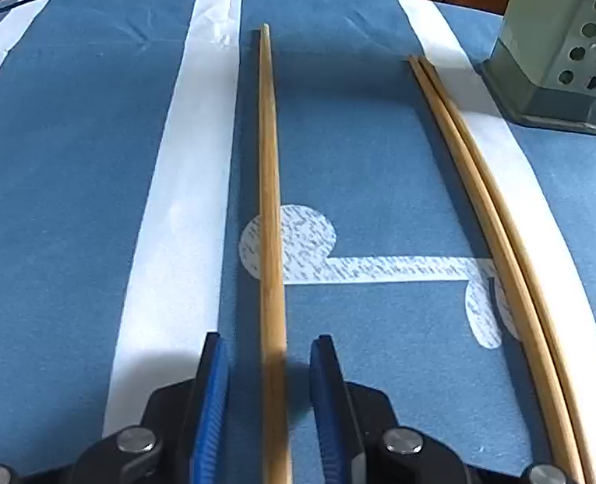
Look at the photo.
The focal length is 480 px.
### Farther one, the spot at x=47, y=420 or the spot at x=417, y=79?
The spot at x=417, y=79

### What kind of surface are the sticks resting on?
A blue cloth with white stripes

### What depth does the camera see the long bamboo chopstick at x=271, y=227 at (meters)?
0.154 m

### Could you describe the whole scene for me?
A gripper with dark fingers and blue pads is open around a wooden chopstick lying on a blue cloth with white stripes and a white bone-shaped pattern. Two more wooden chopsticks lie side by side on the right. Part of a pale green object with round holes is visible in the upper right corner.

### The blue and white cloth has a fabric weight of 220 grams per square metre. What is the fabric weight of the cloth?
220 grams per square metre

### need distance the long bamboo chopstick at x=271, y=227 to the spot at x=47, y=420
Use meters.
0.090 m

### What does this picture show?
It shows a gripper's open jaws positioned around a wooden chopstick on a blue and white cloth, with two more chopsticks to the right.

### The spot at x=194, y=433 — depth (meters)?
0.075 m

